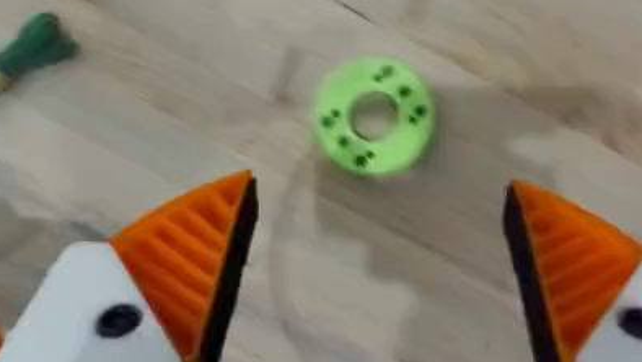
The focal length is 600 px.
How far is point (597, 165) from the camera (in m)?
0.459
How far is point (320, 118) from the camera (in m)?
0.437
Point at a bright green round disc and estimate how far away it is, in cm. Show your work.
Pixel: (380, 157)
Edge pixels: (313, 116), (434, 116)
Apparent size = 434 − 313 = 121 px
Actual size ≈ 8.8 cm
Distance = focal length × actual size / apparent size = 600 × 8.8 / 121 = 43.6 cm
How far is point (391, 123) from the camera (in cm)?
44.9
